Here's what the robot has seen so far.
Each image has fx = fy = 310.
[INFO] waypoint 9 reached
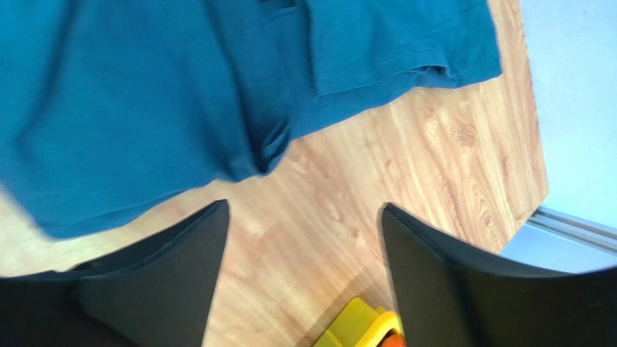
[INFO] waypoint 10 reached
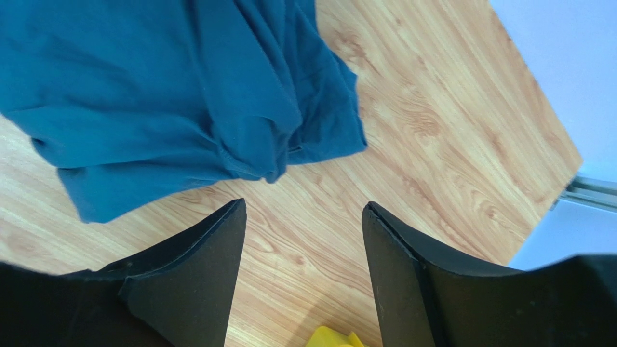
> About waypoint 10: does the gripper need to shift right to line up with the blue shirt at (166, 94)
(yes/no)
no
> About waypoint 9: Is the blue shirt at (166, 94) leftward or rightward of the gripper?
left
